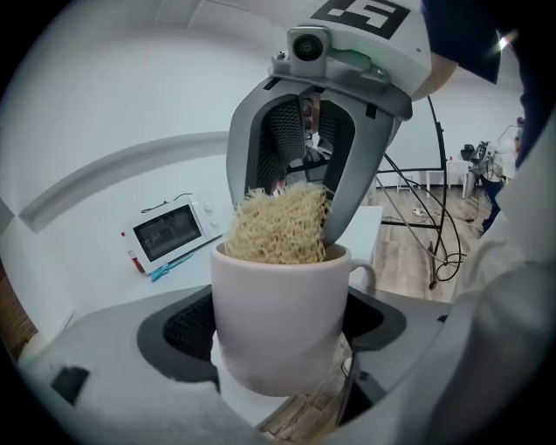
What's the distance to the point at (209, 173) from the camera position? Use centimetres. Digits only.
99
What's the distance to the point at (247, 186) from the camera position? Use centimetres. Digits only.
8
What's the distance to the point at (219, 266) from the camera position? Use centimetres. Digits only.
7
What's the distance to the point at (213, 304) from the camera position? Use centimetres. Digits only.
8
